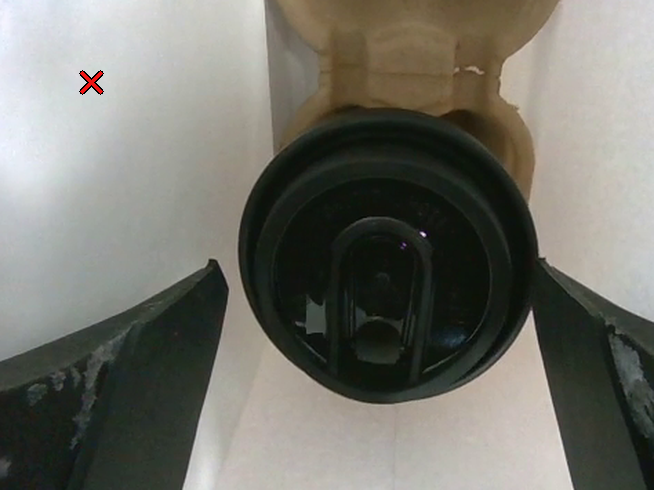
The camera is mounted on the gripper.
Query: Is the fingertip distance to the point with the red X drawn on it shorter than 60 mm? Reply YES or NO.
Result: NO
